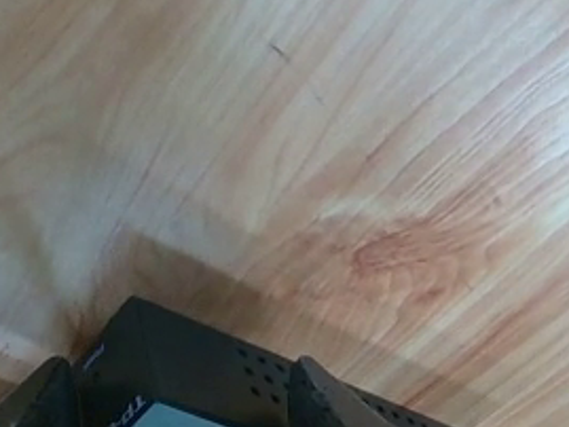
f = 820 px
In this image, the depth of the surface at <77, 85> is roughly 119 mm.
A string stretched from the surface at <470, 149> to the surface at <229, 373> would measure 58 mm.
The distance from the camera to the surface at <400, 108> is 138 mm.
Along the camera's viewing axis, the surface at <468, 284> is 168 mm out.
